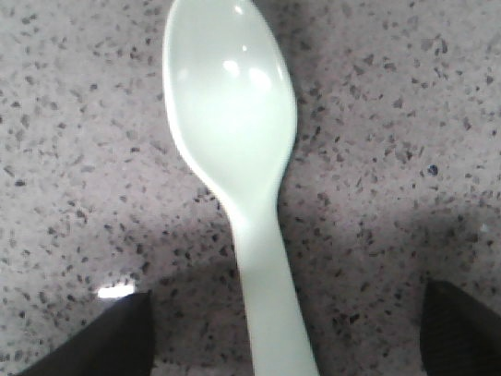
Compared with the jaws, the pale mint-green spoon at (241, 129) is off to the left.
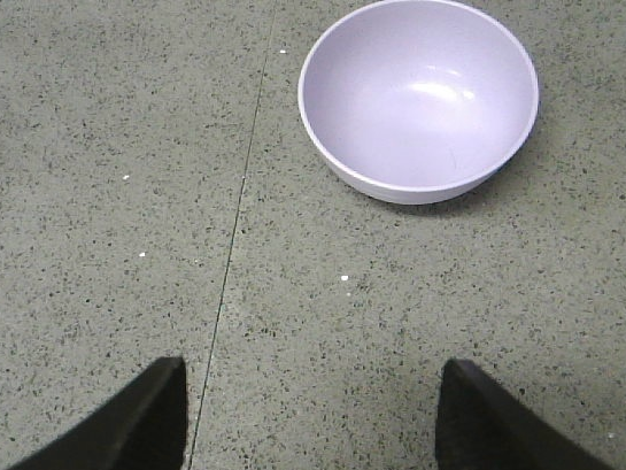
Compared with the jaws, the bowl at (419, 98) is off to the right.
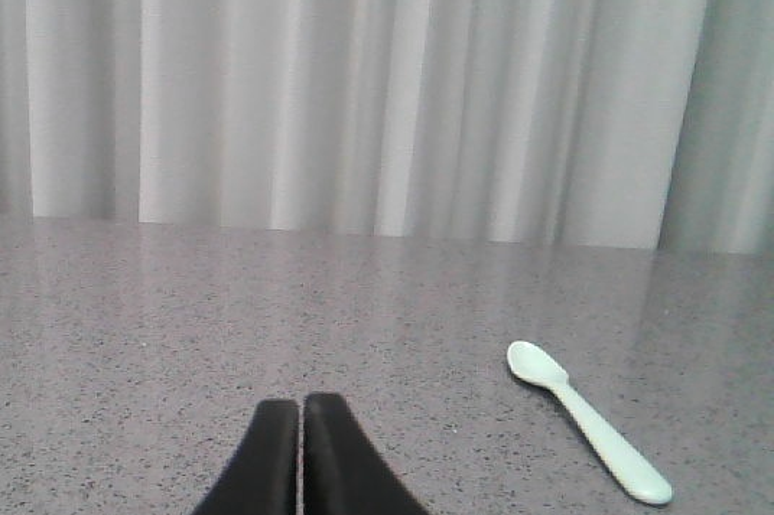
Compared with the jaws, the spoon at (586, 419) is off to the right.
